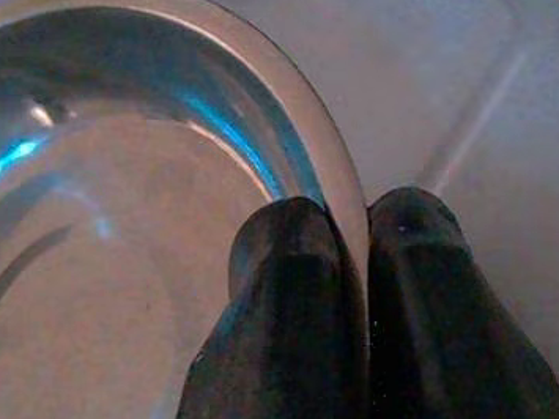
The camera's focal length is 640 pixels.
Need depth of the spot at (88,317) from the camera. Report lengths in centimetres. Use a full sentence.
The camera sees the spot at (88,317) at a depth of 13.6 centimetres.
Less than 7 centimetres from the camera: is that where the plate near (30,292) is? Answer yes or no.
No.
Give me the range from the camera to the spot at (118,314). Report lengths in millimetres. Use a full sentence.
In camera coordinates, the spot at (118,314) has a depth of 133 millimetres.
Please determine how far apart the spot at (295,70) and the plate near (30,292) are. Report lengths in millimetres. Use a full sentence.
The segment joining the spot at (295,70) and the plate near (30,292) has a length of 87 millimetres.
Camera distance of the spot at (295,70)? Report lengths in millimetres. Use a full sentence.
Along the camera's viewing axis, the spot at (295,70) is 97 millimetres out.
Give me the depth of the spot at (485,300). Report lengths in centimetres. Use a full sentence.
The spot at (485,300) is at a depth of 7.0 centimetres.
